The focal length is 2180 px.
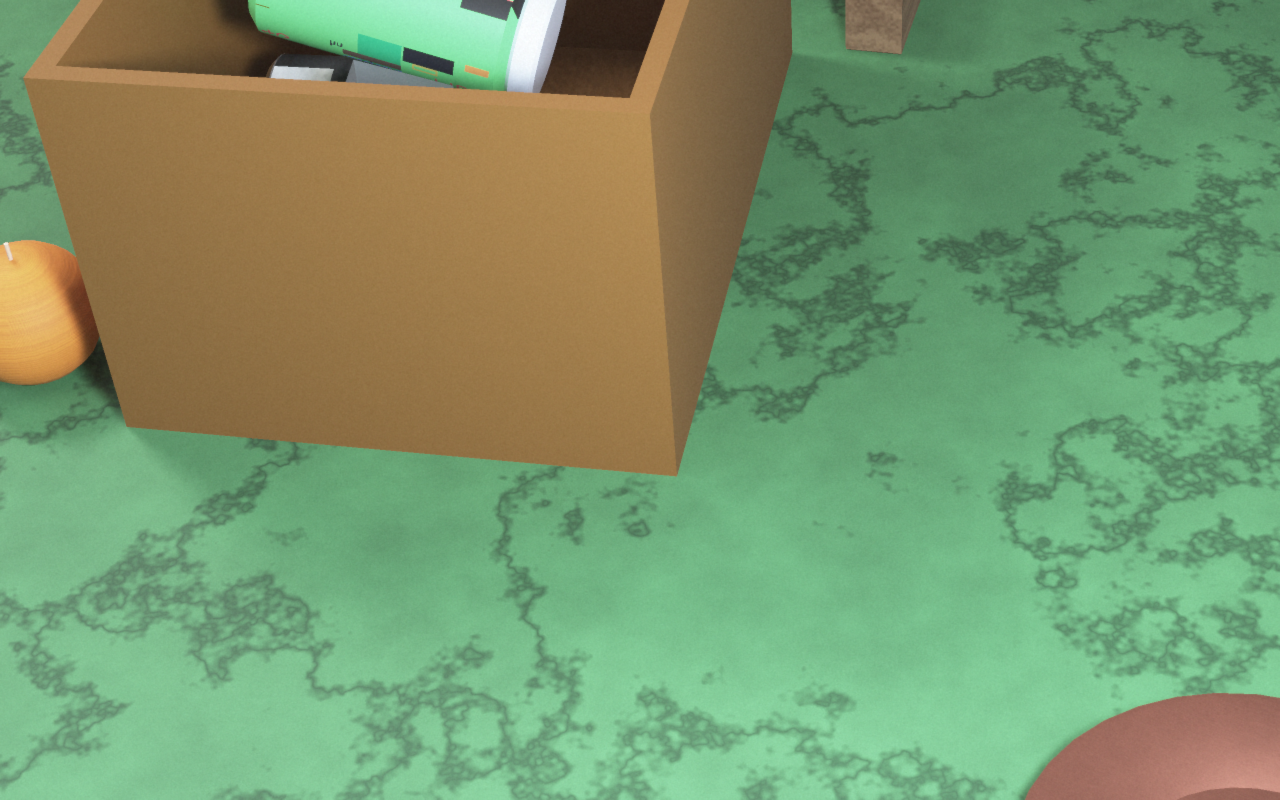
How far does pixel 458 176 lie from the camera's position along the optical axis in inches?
39.73

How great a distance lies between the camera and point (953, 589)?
40.83 inches

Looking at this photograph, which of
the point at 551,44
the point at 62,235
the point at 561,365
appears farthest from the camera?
the point at 62,235

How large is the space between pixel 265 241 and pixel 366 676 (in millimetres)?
217

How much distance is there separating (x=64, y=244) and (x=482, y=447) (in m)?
0.334

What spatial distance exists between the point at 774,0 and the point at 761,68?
0.178 feet

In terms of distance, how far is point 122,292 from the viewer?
1.101 meters

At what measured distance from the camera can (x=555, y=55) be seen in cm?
141.2

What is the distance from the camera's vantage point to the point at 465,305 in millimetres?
1061

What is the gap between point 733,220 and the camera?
1.221 metres

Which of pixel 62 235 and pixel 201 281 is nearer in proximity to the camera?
pixel 201 281

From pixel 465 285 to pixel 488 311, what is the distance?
18mm

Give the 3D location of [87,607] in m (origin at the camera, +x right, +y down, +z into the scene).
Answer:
(-0.270, 0.101, 1.066)

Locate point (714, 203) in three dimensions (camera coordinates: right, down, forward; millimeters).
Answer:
(39, -104, 1153)

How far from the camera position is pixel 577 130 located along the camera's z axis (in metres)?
0.978

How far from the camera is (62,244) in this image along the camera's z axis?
129.6 cm

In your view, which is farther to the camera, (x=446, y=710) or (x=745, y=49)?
(x=745, y=49)

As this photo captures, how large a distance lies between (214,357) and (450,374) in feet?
0.414

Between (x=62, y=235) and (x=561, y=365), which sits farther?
(x=62, y=235)

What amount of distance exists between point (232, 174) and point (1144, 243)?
515mm

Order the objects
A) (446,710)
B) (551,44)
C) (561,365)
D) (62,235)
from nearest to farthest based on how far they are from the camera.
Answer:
1. (446,710)
2. (561,365)
3. (551,44)
4. (62,235)

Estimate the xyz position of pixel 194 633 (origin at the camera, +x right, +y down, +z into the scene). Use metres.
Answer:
(-0.214, 0.112, 1.048)

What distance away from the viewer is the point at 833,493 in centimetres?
109.2
